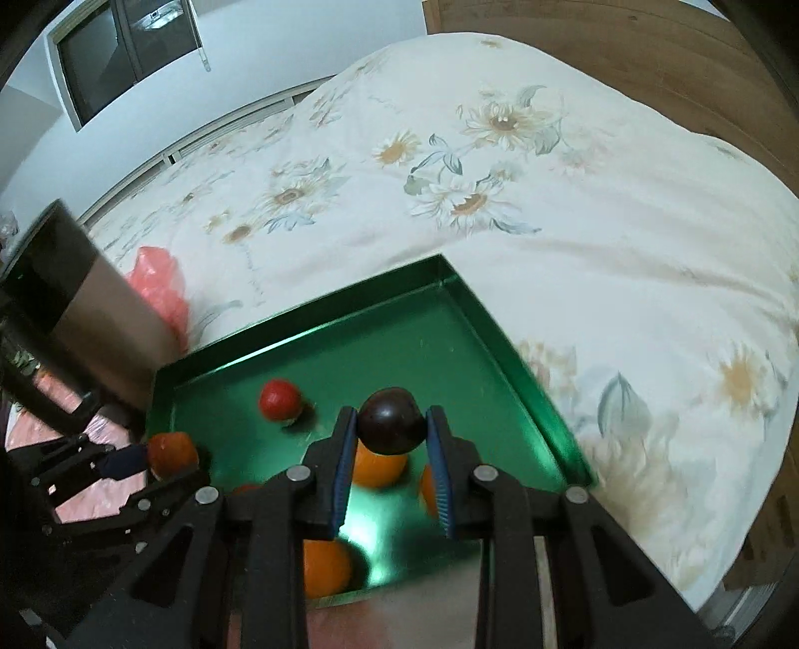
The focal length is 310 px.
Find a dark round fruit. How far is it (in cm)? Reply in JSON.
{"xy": [392, 427], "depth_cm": 10.7}
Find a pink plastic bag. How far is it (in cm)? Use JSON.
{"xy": [156, 278], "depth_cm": 31.2}
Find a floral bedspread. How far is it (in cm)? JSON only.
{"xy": [625, 244], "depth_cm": 24.1}
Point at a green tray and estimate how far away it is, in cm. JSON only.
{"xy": [412, 327], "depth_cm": 25.5}
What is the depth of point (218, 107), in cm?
120.2
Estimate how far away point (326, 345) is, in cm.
25.7
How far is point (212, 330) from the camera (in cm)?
28.9
